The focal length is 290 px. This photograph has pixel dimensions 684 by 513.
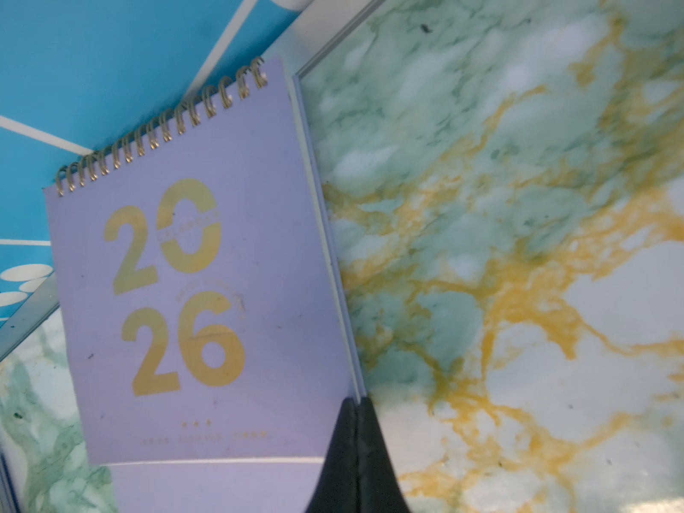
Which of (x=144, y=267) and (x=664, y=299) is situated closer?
(x=664, y=299)

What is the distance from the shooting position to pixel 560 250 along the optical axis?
8.3 cm

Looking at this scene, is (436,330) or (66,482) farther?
(66,482)

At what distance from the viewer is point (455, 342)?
94 mm

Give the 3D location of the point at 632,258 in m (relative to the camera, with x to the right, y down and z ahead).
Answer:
(0.080, 0.000, 0.077)

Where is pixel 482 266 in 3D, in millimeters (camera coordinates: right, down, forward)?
(44, 3, 90)

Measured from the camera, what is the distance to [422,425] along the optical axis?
0.324ft

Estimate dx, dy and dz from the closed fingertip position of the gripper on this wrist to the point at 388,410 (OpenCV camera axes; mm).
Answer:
(14, 2, 7)

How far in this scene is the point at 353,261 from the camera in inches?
4.11

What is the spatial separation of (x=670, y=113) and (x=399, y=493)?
11.2 cm

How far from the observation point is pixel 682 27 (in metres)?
0.071

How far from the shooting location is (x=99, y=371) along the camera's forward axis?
135 millimetres

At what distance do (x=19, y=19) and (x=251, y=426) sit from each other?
0.154 m

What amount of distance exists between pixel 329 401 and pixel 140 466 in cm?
11.4

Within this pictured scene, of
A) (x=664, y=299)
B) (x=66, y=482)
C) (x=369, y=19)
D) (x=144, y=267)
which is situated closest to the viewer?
(x=664, y=299)

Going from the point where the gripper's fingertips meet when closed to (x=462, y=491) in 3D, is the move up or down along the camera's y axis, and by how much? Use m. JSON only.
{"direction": "down", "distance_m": 0.024}

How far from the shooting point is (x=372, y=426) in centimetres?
8.0

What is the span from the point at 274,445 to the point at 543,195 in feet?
0.391

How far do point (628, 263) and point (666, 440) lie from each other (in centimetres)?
4.5

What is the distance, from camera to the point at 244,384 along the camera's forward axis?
0.354 feet

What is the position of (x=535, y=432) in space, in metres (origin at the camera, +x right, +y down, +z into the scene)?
(0.059, 0.050, 0.087)

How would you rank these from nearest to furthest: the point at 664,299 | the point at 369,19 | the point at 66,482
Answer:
1. the point at 664,299
2. the point at 369,19
3. the point at 66,482

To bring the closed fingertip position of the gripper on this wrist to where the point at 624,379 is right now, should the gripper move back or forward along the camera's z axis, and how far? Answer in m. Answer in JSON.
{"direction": "back", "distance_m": 0.018}

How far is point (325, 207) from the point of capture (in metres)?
0.107

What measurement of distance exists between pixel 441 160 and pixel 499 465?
9.3cm

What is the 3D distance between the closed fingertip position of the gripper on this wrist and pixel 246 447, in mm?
46

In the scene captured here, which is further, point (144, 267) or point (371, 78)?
point (144, 267)
